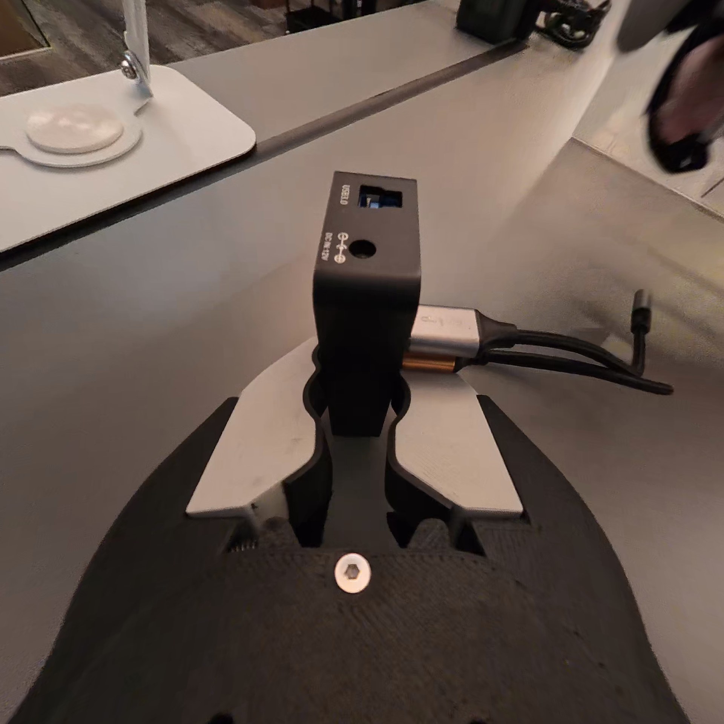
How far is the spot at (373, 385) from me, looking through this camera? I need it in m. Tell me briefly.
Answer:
0.102 m from the camera.
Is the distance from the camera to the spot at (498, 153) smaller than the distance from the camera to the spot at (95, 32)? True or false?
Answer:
True.
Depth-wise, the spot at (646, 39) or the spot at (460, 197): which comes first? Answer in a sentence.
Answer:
The spot at (646, 39) is nearer the lens.
